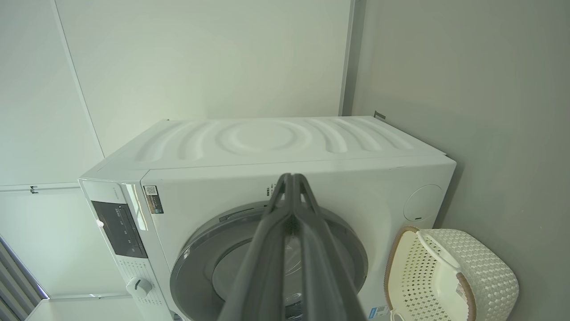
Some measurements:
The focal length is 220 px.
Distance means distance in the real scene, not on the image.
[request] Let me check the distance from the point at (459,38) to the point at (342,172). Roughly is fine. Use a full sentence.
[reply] The vector from the point at (459,38) to the point at (342,172) has a length of 41 cm.
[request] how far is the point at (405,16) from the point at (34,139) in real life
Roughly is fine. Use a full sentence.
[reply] The distance separating the point at (34,139) and the point at (405,16) is roughly 156 cm.
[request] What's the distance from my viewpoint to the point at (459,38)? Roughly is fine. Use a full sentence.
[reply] Relative to the camera, the point at (459,38) sits at a depth of 47 cm.
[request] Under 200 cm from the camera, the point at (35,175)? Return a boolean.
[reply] true
